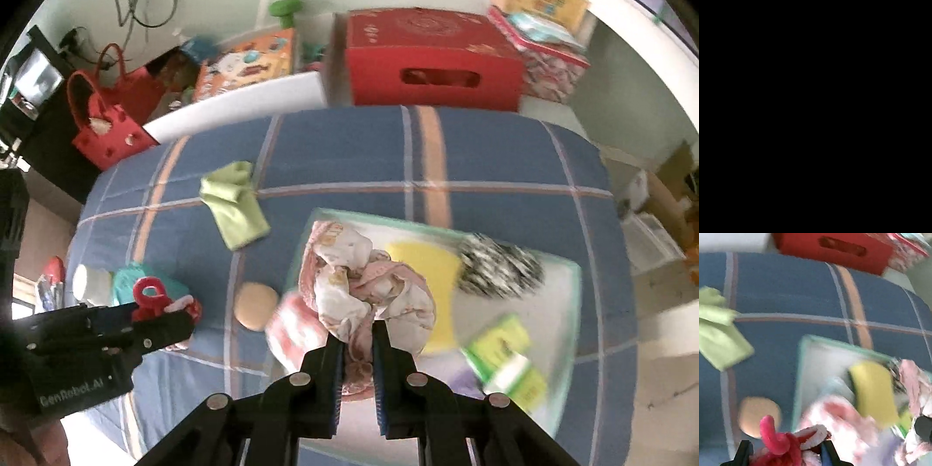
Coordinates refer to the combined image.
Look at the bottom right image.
In this image, the depth of the point at (713, 363) is roughly 22.5 centimeters.
The z-distance from the camera to the green folded cloth at (713, 332) is 23.3 centimeters.
In this image, the point at (926, 284) is behind the point at (887, 362) by roughly 78.1 centimeters.
In camera coordinates, the point at (780, 463) has a depth of 9.2 centimeters.
When the point at (881, 353) and the teal tray at (801, 354) are compared by camera distance, the farther is the point at (881, 353).
